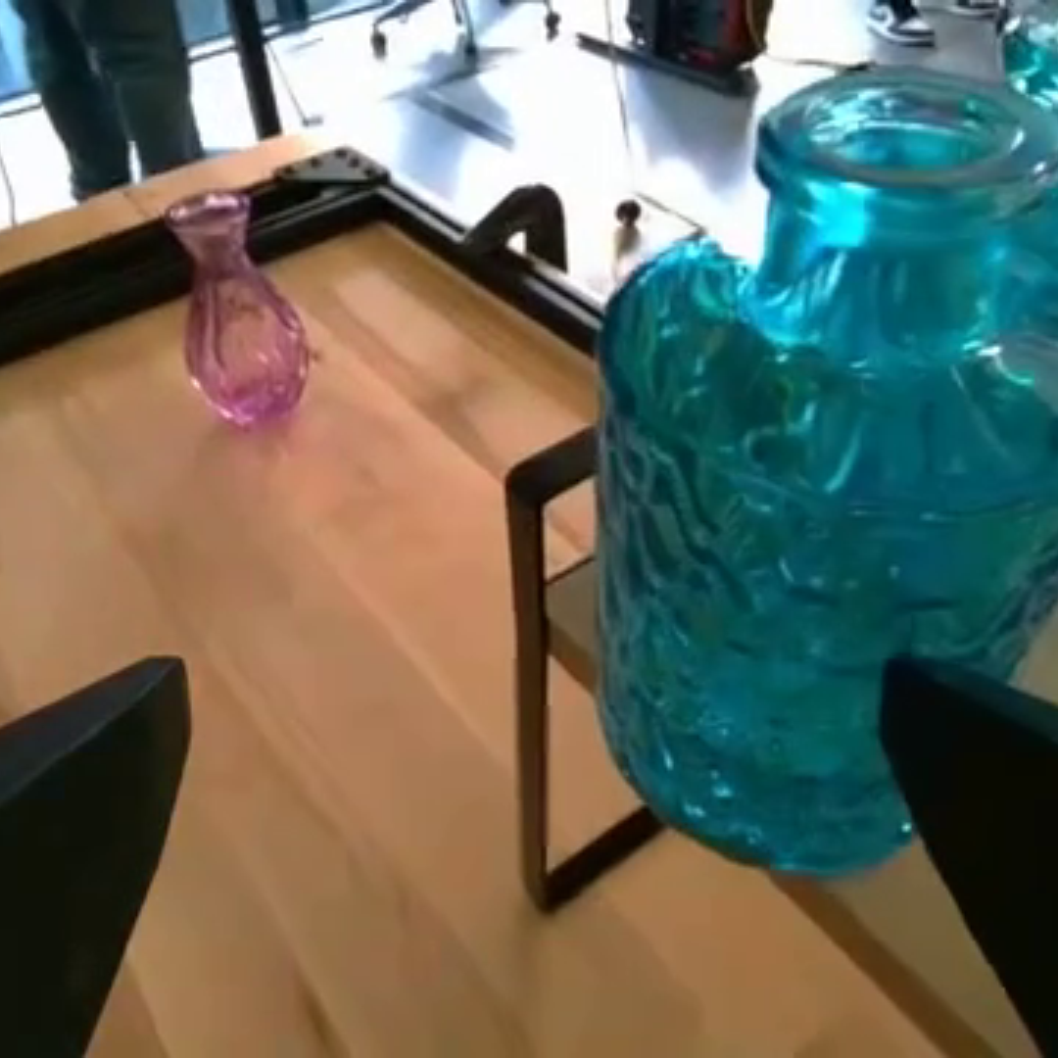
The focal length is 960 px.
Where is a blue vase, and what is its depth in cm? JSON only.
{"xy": [868, 421], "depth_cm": 10.0}
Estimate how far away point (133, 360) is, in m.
0.546
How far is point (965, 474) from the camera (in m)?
0.098
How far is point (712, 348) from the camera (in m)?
0.108
